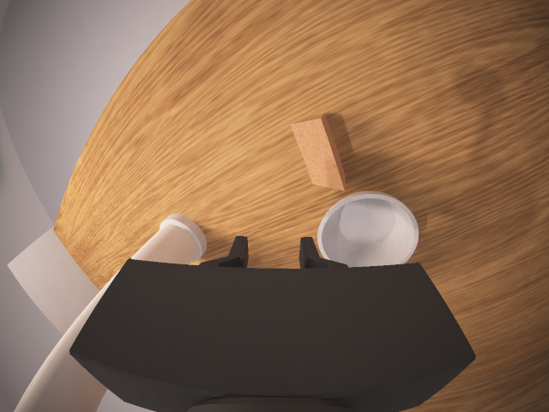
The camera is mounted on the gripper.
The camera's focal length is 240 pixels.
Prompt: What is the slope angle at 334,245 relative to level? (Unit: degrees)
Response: 66 degrees

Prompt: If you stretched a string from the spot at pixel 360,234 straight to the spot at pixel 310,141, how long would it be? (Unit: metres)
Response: 0.136 metres

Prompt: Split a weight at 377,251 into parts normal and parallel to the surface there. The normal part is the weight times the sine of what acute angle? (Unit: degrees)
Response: 28 degrees

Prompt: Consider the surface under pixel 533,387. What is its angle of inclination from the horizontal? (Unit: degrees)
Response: 90 degrees

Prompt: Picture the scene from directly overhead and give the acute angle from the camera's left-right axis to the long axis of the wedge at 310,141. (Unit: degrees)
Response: 67 degrees

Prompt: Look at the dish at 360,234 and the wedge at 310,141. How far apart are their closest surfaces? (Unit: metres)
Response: 0.007 metres

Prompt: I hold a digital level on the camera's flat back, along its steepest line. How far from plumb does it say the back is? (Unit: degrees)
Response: 56 degrees

